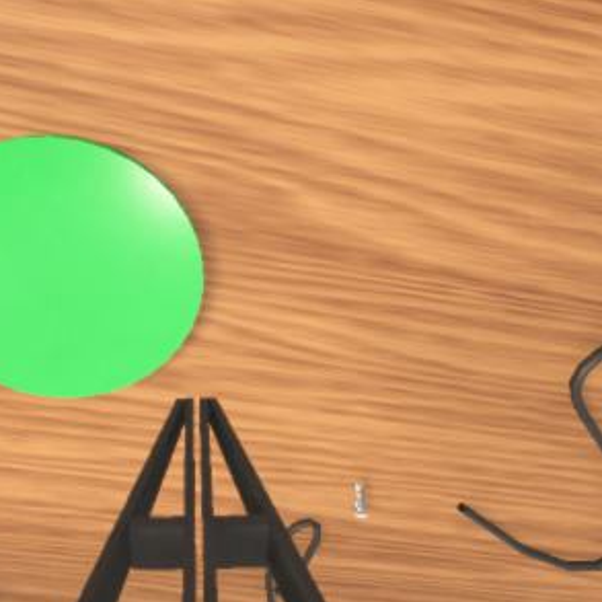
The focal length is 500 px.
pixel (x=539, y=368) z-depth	209 mm
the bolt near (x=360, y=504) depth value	221 mm
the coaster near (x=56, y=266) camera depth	141 mm
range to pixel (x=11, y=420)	171 mm
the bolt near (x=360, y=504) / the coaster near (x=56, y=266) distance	150 mm
